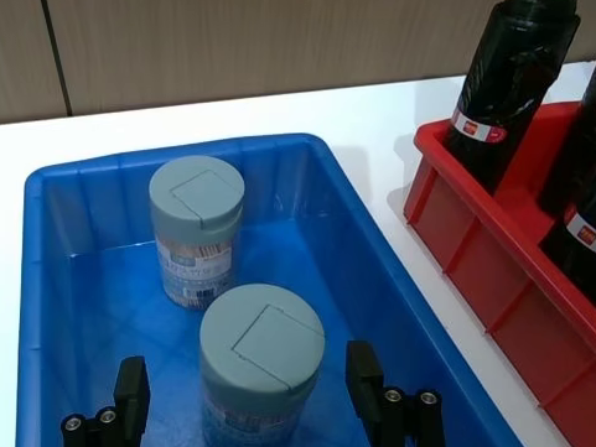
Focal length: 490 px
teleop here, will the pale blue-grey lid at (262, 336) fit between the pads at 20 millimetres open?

nope

